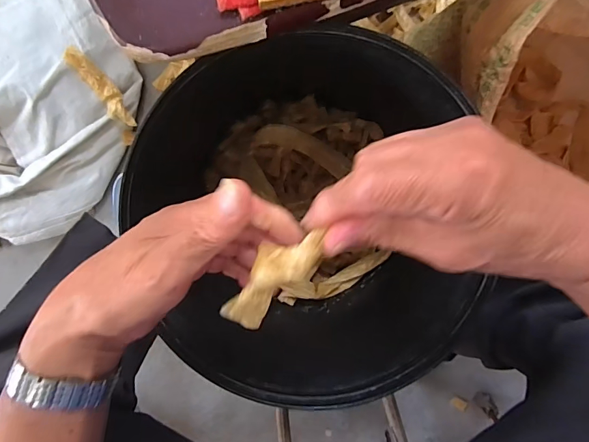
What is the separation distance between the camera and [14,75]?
2.024 ft

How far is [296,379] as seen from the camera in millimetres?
412

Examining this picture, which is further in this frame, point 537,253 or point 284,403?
point 284,403

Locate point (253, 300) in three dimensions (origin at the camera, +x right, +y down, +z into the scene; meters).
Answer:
(-0.023, 0.044, 0.226)

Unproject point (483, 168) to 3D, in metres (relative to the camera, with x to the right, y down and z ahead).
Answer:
(0.080, -0.022, 0.180)

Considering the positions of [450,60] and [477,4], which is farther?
[450,60]

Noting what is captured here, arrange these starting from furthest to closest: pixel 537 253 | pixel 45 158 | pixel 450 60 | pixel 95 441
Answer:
pixel 45 158, pixel 450 60, pixel 95 441, pixel 537 253

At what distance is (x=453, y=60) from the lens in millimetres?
444

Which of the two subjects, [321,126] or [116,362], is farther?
[321,126]

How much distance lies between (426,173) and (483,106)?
0.787 feet

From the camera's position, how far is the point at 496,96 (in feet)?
1.212

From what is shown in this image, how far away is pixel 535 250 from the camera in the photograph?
0.193 meters

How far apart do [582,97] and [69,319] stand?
0.832 metres

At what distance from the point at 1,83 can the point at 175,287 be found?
620 millimetres

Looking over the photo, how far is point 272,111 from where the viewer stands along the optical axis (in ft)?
1.856

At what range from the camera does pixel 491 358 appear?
1.687ft

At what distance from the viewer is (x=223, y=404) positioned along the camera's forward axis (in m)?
0.787

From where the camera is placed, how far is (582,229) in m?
0.194

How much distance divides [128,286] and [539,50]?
2.307 feet

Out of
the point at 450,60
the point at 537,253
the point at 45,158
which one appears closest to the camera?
the point at 537,253

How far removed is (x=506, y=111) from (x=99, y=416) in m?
0.653

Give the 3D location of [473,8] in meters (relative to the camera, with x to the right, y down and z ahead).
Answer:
(0.166, -0.197, 0.395)

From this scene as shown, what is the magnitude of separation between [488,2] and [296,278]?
330 millimetres
